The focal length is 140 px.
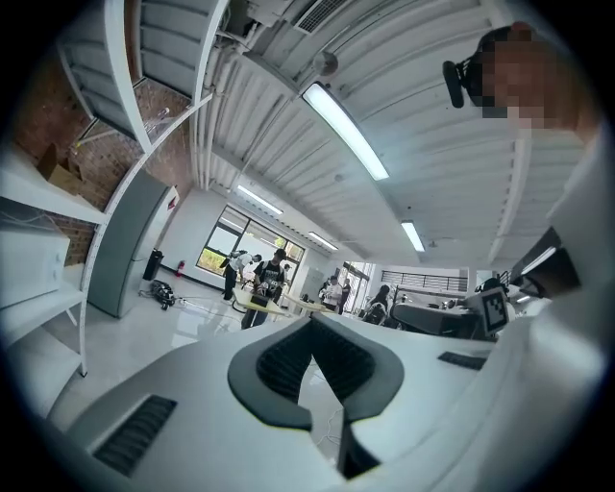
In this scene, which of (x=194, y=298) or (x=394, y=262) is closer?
(x=194, y=298)

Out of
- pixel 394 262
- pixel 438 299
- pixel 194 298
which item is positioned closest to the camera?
pixel 194 298

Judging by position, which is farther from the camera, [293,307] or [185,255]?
[293,307]

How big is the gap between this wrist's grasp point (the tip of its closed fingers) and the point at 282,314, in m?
1.805

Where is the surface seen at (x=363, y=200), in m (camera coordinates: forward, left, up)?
(2.580, -1.003, 0.809)

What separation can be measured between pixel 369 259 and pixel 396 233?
1.858 metres

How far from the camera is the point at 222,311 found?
8.255 feet

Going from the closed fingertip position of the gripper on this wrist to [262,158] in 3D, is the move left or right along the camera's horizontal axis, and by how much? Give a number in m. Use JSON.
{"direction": "left", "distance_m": 0.882}

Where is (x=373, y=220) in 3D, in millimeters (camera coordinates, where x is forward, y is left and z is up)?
(3069, -1405, 508)

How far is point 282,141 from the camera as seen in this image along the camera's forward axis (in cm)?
191.7

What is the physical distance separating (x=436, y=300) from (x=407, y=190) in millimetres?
3256

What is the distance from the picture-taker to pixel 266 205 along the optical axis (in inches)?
127.81

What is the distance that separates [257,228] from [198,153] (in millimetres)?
3195

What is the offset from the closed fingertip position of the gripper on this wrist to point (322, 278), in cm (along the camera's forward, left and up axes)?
(558.6, -47.3, -135.2)

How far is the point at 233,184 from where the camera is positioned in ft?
11.171

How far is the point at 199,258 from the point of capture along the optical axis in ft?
12.086

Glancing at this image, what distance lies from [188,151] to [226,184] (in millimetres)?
1818

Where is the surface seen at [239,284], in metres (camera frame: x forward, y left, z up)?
(4.333, 2.290, -1.357)

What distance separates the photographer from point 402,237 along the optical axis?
3.236 meters

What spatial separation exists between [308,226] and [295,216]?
59.1 cm

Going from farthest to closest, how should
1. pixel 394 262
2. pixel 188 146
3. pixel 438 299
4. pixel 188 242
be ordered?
pixel 394 262 → pixel 188 242 → pixel 438 299 → pixel 188 146

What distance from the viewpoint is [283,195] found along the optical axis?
317.2cm

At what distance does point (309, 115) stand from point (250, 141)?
1370mm

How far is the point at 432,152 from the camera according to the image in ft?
4.023

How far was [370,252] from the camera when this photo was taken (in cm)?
489.8

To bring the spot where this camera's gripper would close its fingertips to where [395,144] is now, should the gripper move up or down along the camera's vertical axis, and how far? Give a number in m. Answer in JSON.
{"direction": "up", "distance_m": 1.221}
